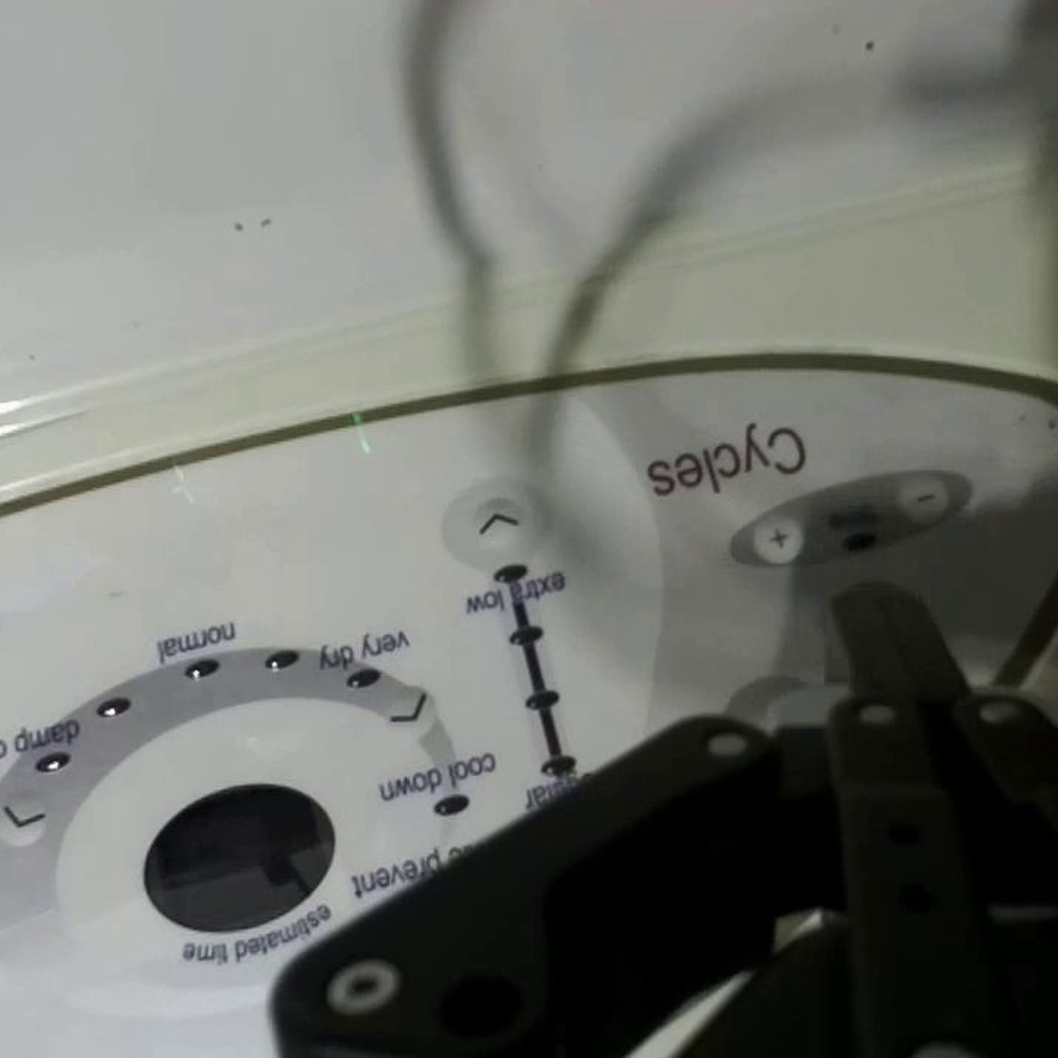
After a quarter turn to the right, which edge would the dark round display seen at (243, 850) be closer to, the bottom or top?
Top.

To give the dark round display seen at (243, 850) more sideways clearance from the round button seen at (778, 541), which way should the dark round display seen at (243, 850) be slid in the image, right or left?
Left.

